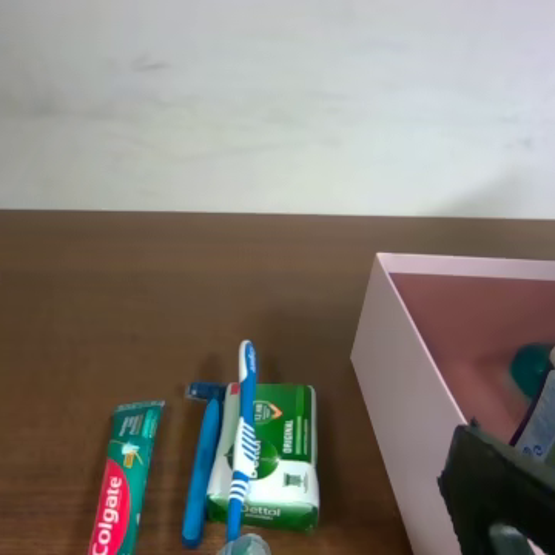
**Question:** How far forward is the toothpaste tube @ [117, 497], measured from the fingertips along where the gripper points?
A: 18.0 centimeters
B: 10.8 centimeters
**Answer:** B

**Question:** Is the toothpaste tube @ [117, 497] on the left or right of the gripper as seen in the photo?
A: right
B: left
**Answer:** B

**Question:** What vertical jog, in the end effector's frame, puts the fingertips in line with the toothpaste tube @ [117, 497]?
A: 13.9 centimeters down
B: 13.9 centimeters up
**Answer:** A

